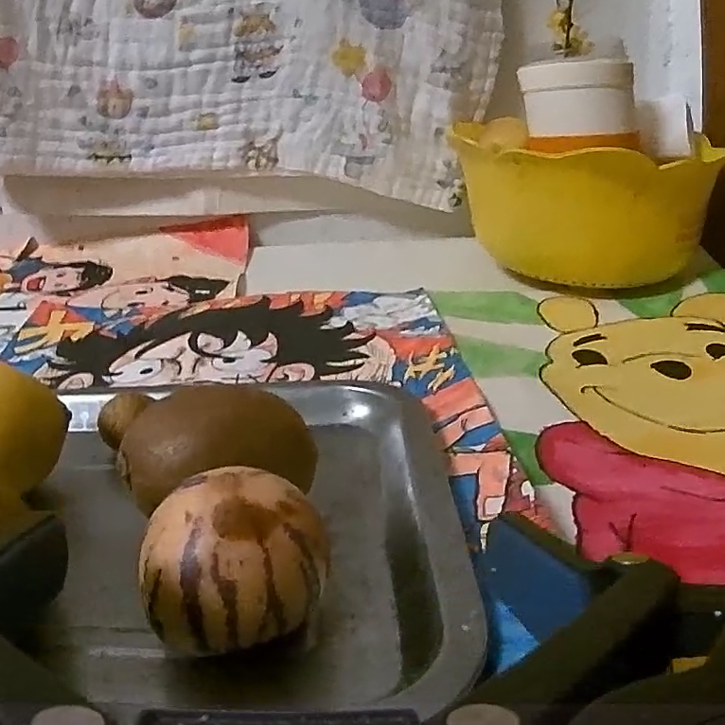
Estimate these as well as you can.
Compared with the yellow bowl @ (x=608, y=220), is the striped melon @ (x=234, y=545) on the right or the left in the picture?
left
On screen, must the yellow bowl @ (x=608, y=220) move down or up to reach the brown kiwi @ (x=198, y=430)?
down
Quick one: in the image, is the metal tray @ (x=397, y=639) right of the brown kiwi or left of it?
right
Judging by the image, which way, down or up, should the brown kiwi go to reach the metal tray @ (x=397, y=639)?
down
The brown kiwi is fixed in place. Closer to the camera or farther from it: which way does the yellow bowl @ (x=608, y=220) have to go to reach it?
closer
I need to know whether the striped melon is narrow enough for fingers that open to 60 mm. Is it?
yes
